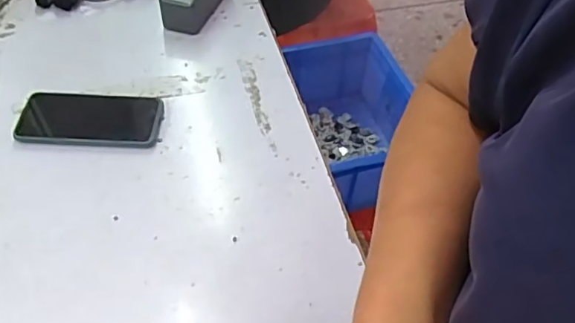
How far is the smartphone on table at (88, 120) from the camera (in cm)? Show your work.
Edges: (18, 117), (161, 125)
True size ≈ 16.6 cm
Apparent size = √((161 − 18)² + (125 − 117)²) = 143 px
Focal length ≈ 550 px
Distance from the camera = focal length × true size ÷ apparent size = 550 × 16.6 ÷ 143 = 63.8 cm
